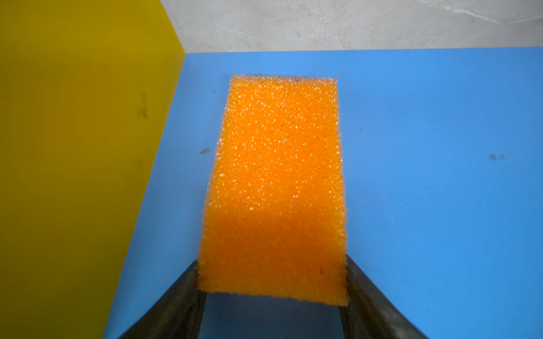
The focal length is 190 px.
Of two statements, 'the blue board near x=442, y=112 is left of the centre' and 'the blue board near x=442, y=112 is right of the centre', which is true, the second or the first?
The second.
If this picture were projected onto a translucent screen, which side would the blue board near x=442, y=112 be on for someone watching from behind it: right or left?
Left.
